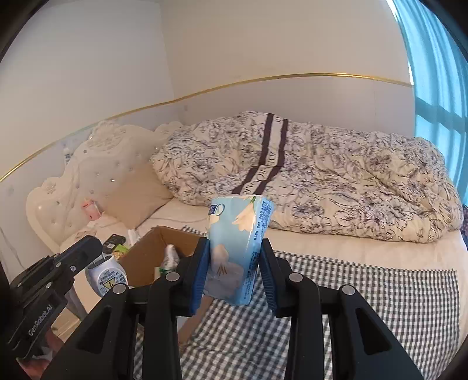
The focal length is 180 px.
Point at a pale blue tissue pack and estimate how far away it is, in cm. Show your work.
Pixel: (239, 219)
Opposite edges: (209, 240), (259, 253)
Apparent size = √((259 - 209)² + (253 - 240)²) = 52 px
Physical size ≈ 3.3 cm
Distance = focal length × physical size / apparent size = 180 × 3.3 / 52 = 11.4 cm
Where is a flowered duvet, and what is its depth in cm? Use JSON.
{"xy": [376, 185], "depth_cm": 55.6}
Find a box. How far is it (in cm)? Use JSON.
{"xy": [145, 255], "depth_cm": 46.4}
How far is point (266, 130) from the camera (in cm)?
88.1
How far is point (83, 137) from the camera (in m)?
0.883
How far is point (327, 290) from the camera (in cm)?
6.9
